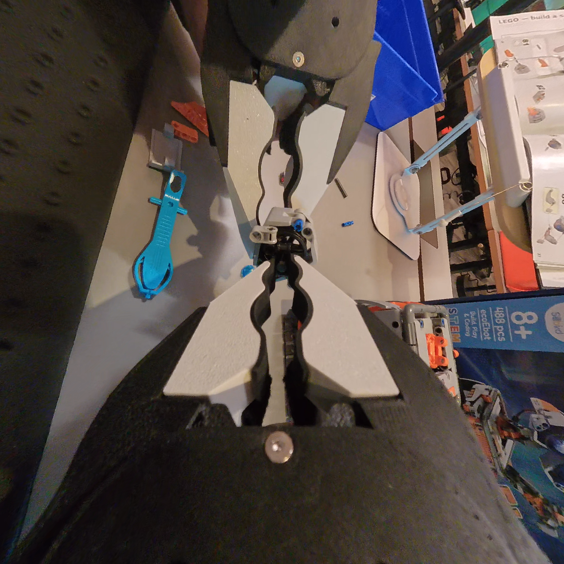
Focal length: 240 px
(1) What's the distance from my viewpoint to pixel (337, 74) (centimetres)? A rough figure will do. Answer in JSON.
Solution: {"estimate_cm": 13}
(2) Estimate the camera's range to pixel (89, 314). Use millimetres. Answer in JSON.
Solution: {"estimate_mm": 158}
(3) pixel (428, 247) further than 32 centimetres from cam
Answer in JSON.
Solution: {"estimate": true}
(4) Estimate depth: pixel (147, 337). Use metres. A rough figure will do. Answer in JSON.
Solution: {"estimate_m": 0.18}
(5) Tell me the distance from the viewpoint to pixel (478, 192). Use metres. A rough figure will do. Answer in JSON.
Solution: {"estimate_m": 1.60}
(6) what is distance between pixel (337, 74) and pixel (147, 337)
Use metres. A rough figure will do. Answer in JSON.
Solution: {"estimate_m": 0.20}
